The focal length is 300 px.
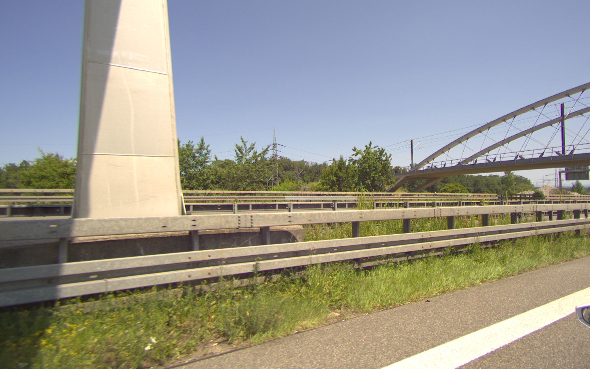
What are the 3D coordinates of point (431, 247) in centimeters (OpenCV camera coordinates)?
(294, 128, 662)

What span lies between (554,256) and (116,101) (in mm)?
8941

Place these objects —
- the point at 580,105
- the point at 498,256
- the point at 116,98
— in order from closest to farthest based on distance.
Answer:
the point at 116,98
the point at 498,256
the point at 580,105

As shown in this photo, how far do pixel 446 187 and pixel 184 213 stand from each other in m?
44.1

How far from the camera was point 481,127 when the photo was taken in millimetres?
48143

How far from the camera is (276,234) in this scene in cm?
451

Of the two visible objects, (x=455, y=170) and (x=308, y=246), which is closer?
(x=308, y=246)

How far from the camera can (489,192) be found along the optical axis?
137 feet

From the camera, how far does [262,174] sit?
98.9 ft

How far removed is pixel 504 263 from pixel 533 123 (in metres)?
56.7

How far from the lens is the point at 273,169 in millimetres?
27983

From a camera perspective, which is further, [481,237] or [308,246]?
[481,237]

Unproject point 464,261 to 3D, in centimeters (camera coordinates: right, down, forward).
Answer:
(303, 131, 549)

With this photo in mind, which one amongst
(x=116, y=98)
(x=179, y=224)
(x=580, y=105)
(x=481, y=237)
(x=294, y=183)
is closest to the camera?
(x=179, y=224)

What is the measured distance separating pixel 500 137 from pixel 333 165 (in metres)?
40.3

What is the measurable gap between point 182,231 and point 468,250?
223 inches

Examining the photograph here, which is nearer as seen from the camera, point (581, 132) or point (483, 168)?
point (581, 132)

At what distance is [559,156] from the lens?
3694 cm

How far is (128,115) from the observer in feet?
13.2

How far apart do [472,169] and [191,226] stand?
64442mm

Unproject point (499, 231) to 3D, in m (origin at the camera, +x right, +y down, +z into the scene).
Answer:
(4.53, 0.97, 6.80)

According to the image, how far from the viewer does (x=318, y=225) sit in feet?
19.1

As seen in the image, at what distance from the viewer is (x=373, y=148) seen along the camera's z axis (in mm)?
36291
